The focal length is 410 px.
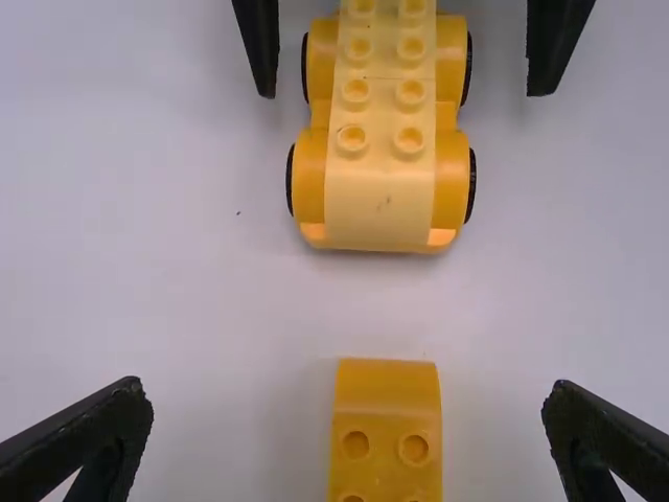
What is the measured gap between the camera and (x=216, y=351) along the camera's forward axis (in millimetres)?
144

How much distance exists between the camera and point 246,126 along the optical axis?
0.554 ft

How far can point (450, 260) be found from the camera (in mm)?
148

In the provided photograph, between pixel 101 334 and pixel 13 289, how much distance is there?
43 mm

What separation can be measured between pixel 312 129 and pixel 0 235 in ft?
0.443

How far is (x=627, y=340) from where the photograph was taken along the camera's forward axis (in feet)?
0.446

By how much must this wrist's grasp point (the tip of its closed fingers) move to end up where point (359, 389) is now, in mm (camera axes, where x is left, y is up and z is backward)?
(-4, -5, -24)

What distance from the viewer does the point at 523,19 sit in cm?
17.4

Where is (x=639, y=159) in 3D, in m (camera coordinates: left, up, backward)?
(-0.112, 0.036, -0.153)

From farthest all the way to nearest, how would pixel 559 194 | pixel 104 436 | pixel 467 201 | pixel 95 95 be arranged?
pixel 95 95, pixel 559 194, pixel 467 201, pixel 104 436

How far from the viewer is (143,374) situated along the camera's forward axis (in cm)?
14.4

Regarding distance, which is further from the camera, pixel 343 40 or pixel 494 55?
pixel 494 55

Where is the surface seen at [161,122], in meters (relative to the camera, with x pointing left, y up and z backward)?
(0.077, 0.056, -0.172)

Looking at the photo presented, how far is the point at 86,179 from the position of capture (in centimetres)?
16.7

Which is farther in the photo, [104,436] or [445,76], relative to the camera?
[445,76]

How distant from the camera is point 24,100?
0.181 metres

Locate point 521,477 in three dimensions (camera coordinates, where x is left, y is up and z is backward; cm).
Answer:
(-5.6, -7.0, -12.7)

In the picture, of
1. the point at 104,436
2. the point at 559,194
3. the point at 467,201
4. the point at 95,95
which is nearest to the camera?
the point at 104,436

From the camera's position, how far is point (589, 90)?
0.163 metres

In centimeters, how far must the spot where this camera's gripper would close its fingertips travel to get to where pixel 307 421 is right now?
4.8

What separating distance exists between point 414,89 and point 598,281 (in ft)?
0.303

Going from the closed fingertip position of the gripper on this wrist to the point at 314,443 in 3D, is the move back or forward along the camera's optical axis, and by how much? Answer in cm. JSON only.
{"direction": "forward", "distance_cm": 3.9}

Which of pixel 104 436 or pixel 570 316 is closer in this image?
pixel 104 436

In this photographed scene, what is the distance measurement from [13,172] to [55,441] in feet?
0.506

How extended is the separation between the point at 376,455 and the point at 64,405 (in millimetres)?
112

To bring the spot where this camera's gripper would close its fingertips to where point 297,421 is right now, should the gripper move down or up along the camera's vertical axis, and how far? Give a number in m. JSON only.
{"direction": "down", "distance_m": 0.021}

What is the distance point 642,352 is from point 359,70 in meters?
0.131
